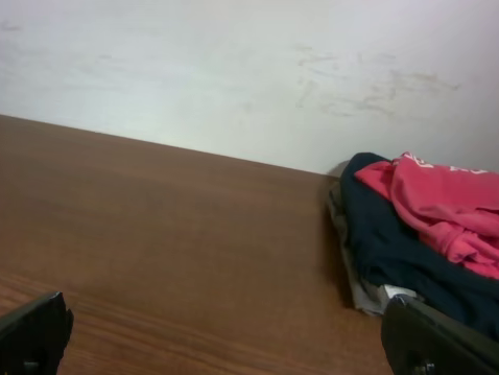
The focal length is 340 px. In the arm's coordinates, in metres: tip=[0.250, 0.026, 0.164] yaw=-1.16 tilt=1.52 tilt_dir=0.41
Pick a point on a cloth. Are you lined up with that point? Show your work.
Cloth: at (484, 216)
Where the gripper would land, going straight down: below the image
Gap right in the image ≈ 0.264 m
Gap up in the image ≈ 0.213 m
Image right, in the arm's axes = (cos(yaw), sin(yaw)) = (cos(-1.16), sin(-1.16)) = (0.399, -0.917)
Image up, in the arm's axes = (-sin(yaw), cos(yaw)) = (0.917, 0.399)
Move = gap right * image right + gap up * image up = 0.264 * (0.399, -0.917) + 0.213 * (0.917, 0.399) = (0.301, -0.157) m
Target = tip + move = (0.250, 0.026) + (0.301, -0.157) = (0.551, -0.131) m
Distance to move = sqrt(0.301^2 + (-0.157)^2) = 0.339 m
Lined up (within 0.02 m)? 0.339 >= 0.02, so no
